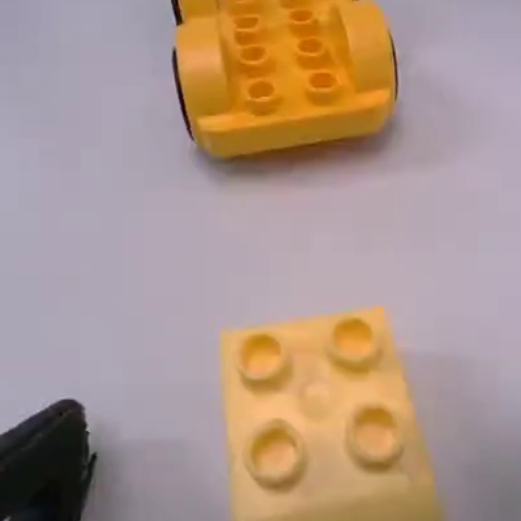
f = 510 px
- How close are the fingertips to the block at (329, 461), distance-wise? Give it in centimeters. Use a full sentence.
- The block at (329, 461) lies roughly 1.4 cm from the fingertips.
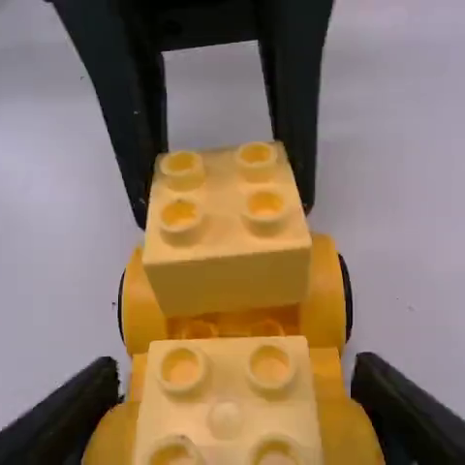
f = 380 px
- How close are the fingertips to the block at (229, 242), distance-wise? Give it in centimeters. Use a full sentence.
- The block at (229, 242) lies roughly 4.0 cm from the fingertips.
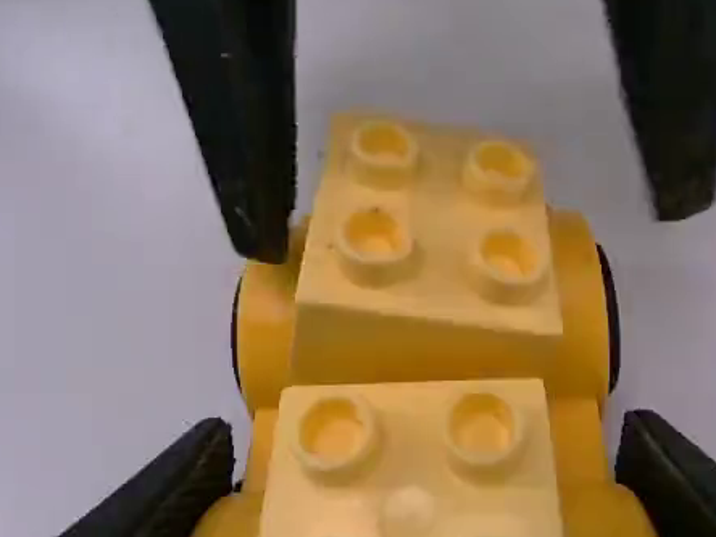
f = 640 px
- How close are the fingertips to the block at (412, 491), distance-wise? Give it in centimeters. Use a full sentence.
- The block at (412, 491) lies roughly 2.7 cm from the fingertips.
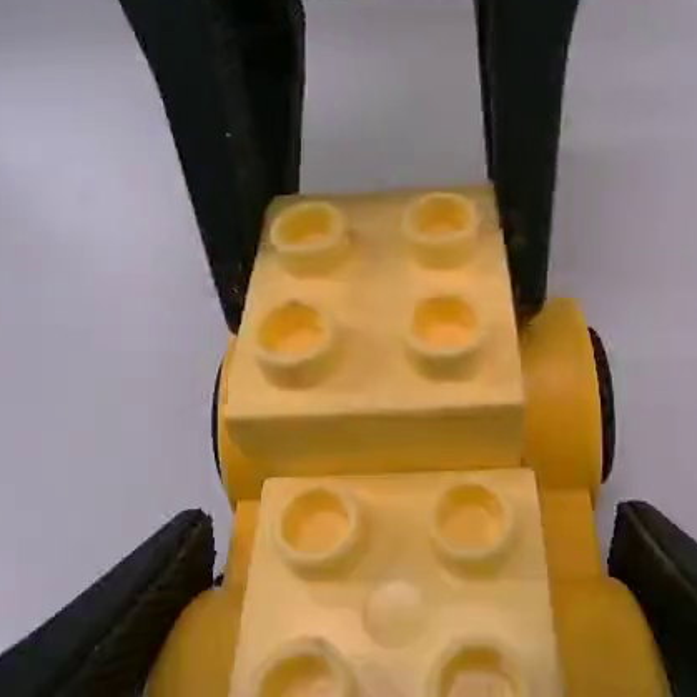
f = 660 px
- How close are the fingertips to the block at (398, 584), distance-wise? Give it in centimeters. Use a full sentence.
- The block at (398, 584) lies roughly 2.8 cm from the fingertips.
